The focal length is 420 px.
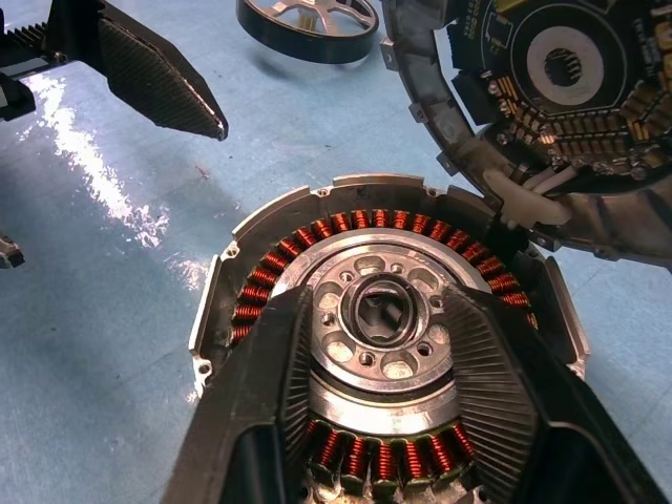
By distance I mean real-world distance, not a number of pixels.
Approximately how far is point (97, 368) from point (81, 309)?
0.027m

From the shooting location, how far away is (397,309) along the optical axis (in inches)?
4.42

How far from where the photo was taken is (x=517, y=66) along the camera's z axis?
0.091 meters

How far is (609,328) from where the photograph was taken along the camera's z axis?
13.9cm

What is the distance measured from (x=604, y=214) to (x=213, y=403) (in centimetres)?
9.2

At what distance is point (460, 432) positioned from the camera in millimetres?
90

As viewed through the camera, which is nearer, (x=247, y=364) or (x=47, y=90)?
(x=247, y=364)

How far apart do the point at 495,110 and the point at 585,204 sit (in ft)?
0.105

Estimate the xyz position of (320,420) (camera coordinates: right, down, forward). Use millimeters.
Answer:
(-2, 38, 93)

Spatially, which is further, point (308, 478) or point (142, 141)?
point (142, 141)

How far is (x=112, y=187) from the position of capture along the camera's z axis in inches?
7.60

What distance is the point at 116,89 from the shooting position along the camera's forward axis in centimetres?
14.5

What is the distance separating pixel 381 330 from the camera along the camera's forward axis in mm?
110

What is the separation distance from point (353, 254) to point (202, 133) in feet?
0.206

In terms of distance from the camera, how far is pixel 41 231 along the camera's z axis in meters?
0.177

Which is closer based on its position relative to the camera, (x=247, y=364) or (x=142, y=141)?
(x=247, y=364)

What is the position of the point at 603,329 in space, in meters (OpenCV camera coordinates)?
(0.092, 0.026, 0.139)
